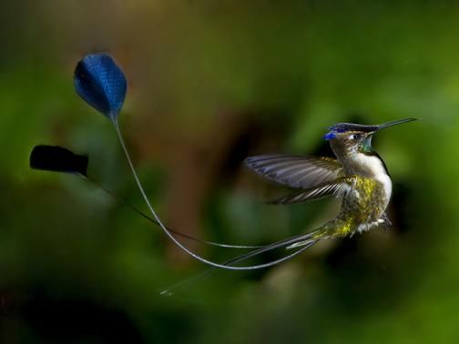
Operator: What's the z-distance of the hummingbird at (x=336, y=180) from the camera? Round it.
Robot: It's 40 cm away.
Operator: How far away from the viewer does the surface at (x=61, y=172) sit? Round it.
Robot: The depth is 44 cm.
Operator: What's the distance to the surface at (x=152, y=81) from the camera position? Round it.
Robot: Its depth is about 44 cm.
